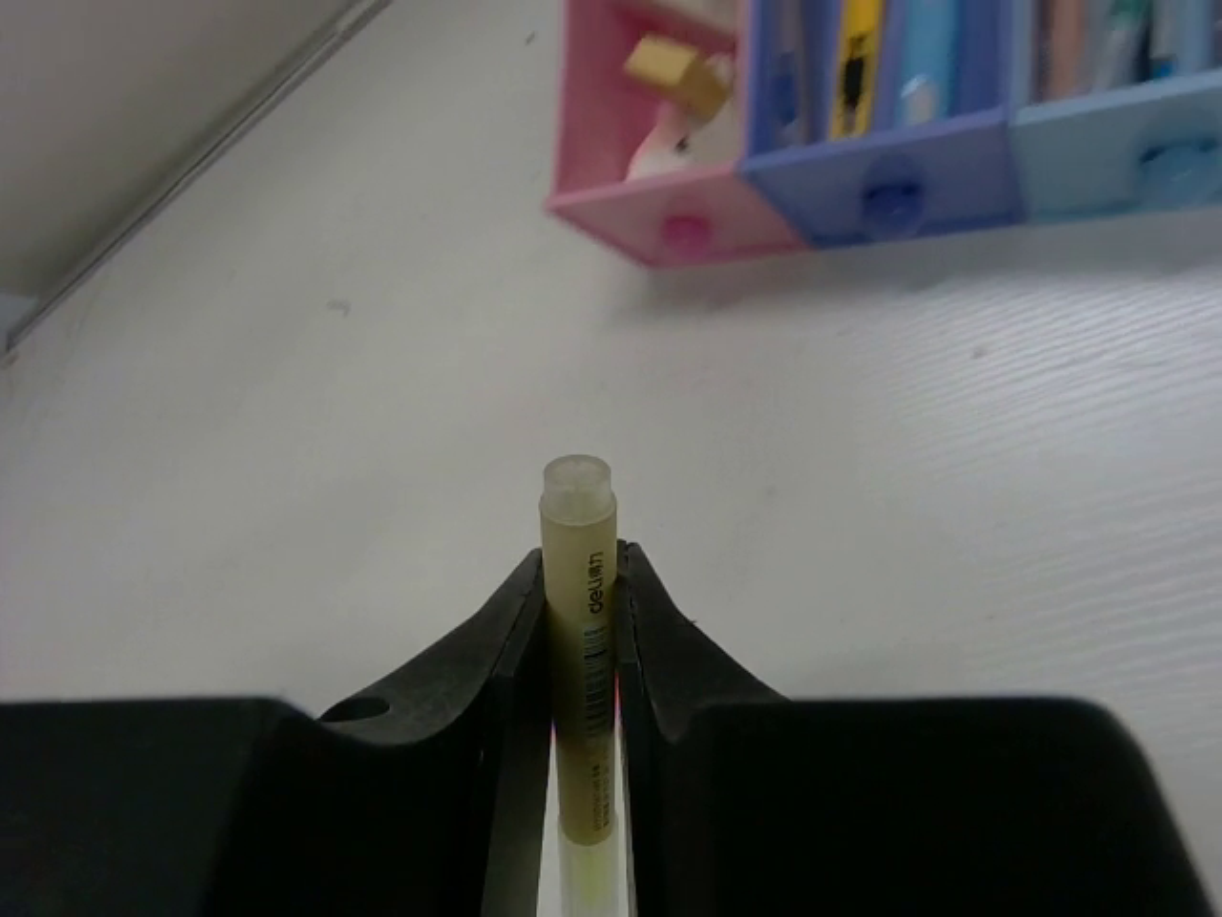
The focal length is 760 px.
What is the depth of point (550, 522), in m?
0.116
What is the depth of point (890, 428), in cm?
26.8
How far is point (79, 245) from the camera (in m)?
0.671
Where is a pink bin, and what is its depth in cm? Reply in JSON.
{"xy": [701, 214], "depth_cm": 26.4}
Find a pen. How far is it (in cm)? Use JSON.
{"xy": [930, 27], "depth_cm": 25.8}
